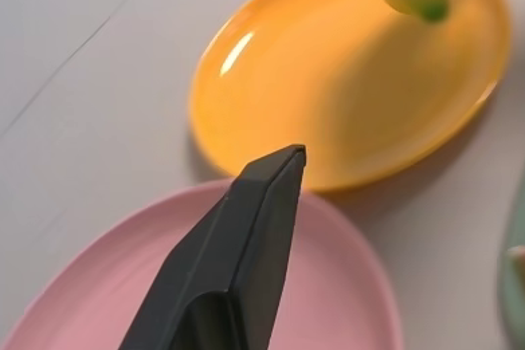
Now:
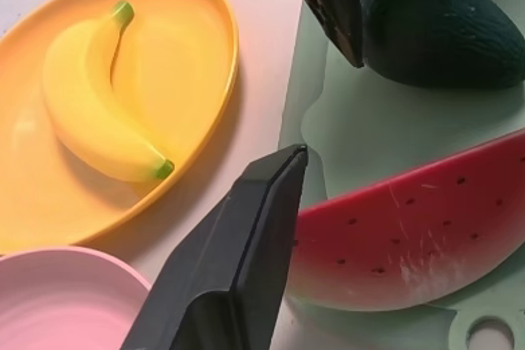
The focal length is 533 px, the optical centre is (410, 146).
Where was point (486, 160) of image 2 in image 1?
out of view
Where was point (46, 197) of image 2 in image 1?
[286, 135]
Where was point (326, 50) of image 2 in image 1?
out of view
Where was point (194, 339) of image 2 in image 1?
on the gripper
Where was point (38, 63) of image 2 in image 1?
[307, 9]
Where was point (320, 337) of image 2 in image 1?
out of view
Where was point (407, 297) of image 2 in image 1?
out of view
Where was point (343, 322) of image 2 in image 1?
out of view
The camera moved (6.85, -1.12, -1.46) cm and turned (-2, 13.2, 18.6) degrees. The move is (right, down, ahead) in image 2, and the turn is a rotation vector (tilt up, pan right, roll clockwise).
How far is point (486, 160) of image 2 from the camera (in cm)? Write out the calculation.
Match in image 1: out of view, so can't triangulate
Estimated depth ≈ 18.5 cm
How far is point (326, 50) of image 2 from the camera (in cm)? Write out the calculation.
Match in image 1: out of view, so can't triangulate
Estimated depth ≈ 31.4 cm
